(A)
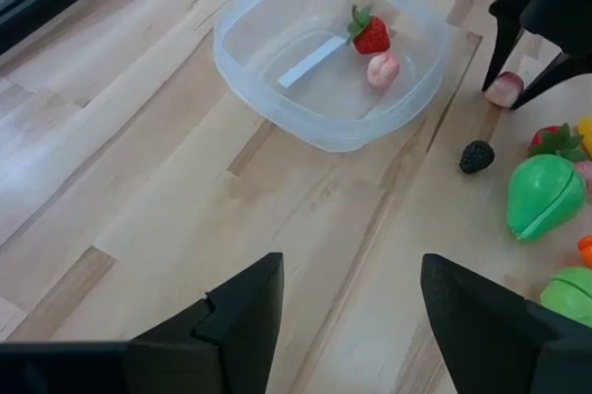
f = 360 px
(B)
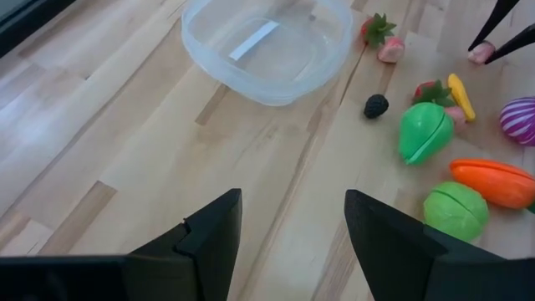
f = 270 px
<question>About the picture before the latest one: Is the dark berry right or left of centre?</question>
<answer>right</answer>
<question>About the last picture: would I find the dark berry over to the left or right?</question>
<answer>right</answer>
